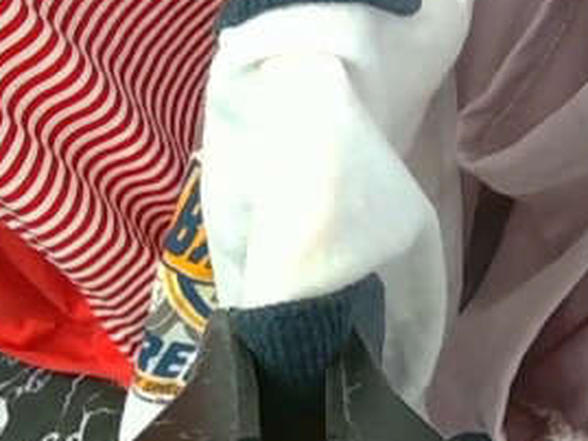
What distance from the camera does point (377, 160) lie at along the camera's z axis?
4.87 inches

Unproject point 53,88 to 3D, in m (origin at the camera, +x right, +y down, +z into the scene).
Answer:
(-0.109, -0.060, 0.391)

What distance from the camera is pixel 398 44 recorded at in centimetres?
13.2

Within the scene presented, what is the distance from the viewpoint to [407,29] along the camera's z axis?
0.13 metres

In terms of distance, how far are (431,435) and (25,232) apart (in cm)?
36.8

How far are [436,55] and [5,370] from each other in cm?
56.6

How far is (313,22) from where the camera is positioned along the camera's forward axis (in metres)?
0.12

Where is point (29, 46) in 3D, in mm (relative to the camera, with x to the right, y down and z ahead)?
(-115, -76, 374)

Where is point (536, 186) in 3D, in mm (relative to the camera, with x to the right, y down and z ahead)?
(86, -12, 301)

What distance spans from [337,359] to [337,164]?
27mm

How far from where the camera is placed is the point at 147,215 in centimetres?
45.1

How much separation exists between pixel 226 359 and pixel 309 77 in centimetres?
4.1

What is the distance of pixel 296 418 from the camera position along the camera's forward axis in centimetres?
11.5

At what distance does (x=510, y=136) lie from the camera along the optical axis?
1.081 ft

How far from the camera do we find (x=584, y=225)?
284 millimetres

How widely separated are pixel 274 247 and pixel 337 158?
1.5 centimetres

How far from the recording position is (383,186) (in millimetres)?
124
